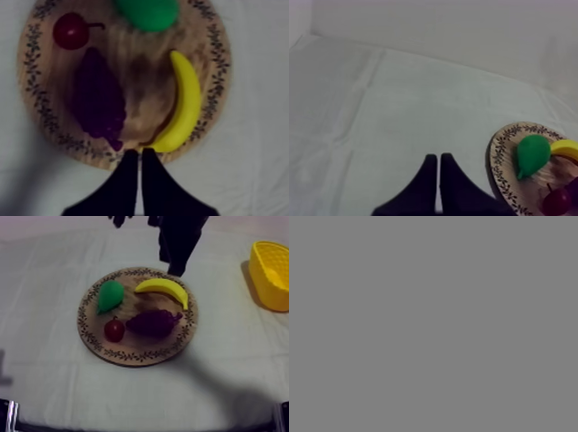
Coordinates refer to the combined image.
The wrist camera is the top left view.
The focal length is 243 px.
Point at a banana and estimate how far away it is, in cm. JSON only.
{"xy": [184, 103], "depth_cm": 31.4}
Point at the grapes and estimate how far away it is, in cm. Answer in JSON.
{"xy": [96, 100], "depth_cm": 27.4}
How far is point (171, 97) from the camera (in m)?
0.34
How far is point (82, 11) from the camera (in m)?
0.30
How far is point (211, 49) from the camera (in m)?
0.34
